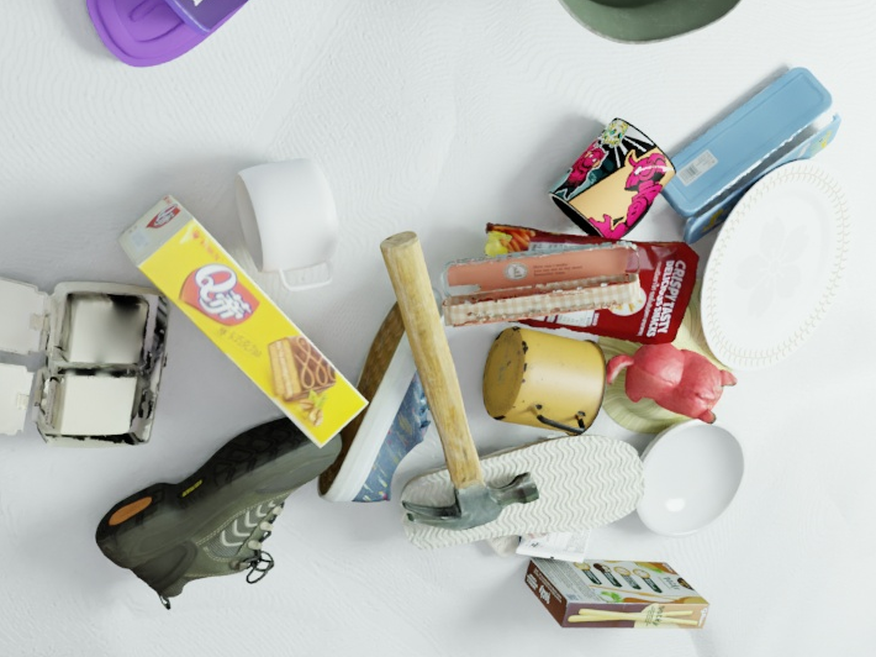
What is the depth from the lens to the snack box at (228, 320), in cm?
99.1
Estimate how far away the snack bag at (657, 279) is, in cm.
110.1
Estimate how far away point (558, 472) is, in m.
1.16
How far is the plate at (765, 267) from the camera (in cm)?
124.5
